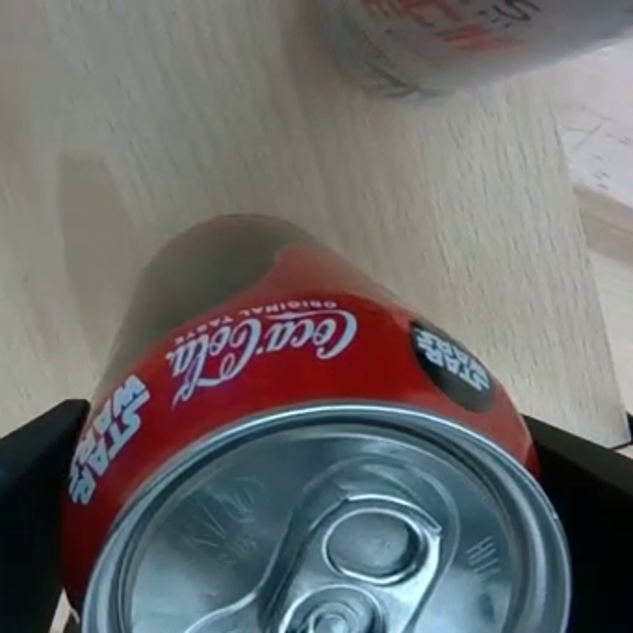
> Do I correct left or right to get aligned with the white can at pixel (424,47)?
The white can at pixel (424,47)? right.
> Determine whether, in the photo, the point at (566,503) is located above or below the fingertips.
The point at (566,503) appears below the fingertips in the photo.
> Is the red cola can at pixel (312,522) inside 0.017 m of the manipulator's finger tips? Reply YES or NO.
NO
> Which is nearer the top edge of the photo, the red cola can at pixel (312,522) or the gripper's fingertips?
The gripper's fingertips are nearer the top of the photo than the red cola can at pixel (312,522).
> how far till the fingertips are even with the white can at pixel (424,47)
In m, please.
That'd be 0.022 m.
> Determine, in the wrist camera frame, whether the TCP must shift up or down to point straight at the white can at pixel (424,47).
I'd say up.
